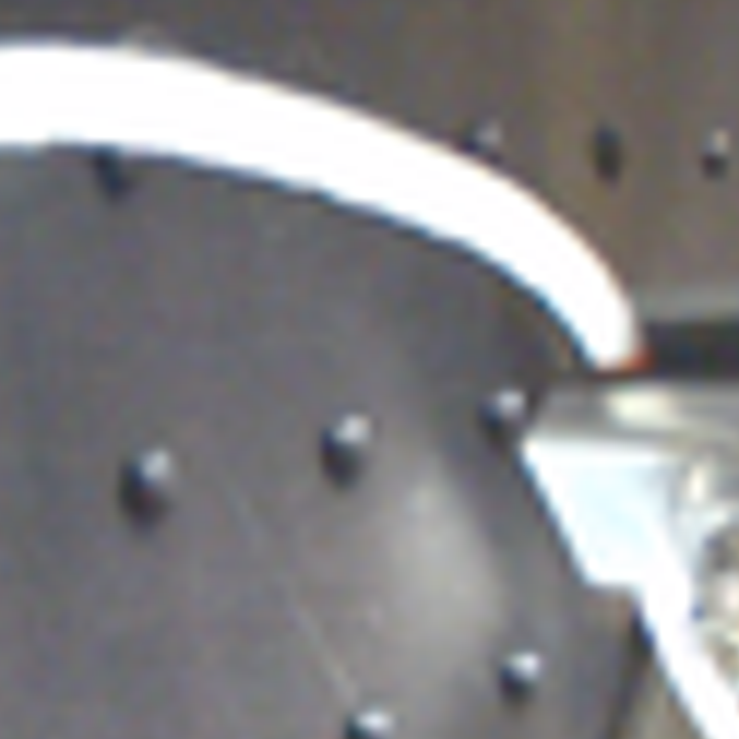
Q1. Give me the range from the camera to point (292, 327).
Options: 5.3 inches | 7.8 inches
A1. 5.3 inches

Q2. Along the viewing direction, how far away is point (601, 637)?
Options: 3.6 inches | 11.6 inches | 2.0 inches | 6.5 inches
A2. 6.5 inches

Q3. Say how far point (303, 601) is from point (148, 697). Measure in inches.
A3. 0.8 inches

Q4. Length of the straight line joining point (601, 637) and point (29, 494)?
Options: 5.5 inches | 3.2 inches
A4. 3.2 inches

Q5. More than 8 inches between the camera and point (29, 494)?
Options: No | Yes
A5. No

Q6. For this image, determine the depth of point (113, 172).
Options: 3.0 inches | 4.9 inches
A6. 4.9 inches

